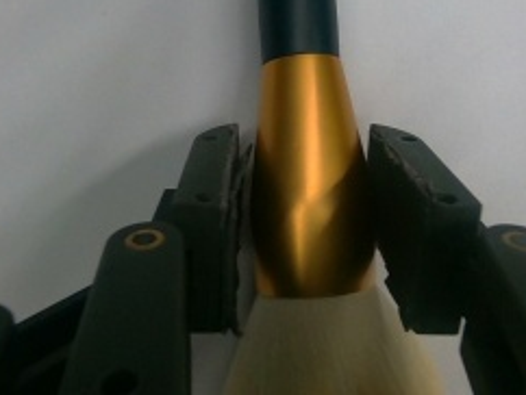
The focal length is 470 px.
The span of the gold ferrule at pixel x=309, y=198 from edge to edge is 2.0 centimeters.
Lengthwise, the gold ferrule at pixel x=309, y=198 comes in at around 4.2 centimeters.
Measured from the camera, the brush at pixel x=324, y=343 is 7.1 centimeters away.
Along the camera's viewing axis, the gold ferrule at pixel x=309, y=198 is 8.0 centimeters out.
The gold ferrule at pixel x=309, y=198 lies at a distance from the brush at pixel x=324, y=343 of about 2.3 centimeters.
